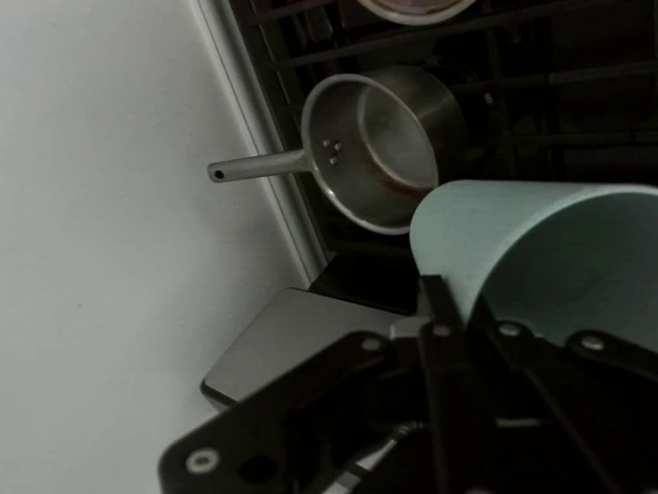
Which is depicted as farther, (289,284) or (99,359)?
(289,284)

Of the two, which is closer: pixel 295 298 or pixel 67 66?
pixel 67 66

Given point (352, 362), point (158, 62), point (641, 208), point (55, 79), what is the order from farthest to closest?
point (158, 62)
point (55, 79)
point (641, 208)
point (352, 362)

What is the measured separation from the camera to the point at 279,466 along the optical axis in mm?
86

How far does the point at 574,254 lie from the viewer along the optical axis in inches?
7.95

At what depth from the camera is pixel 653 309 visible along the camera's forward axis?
0.17m

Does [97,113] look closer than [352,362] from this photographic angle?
No

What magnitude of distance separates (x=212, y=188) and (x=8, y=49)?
271 mm

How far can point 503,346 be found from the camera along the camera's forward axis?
0.12 metres

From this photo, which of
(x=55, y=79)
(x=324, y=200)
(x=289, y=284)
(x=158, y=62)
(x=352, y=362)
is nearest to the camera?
(x=352, y=362)

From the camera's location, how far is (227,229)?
735mm

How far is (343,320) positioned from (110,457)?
0.35 metres

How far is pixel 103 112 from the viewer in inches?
23.06

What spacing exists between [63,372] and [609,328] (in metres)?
0.60

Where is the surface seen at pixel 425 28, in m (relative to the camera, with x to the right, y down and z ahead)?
(0.087, -0.195, 0.445)

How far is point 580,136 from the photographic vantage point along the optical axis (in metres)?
0.41

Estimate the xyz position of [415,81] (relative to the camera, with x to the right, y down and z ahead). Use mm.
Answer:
(74, -140, 423)

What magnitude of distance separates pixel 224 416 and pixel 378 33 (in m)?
0.48

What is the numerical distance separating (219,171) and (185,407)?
0.35 metres

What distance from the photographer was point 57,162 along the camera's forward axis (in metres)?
0.56

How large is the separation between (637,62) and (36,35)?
0.55 metres

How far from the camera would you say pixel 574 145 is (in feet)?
1.39

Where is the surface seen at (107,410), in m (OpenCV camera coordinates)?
(-0.278, 0.206, 0.650)
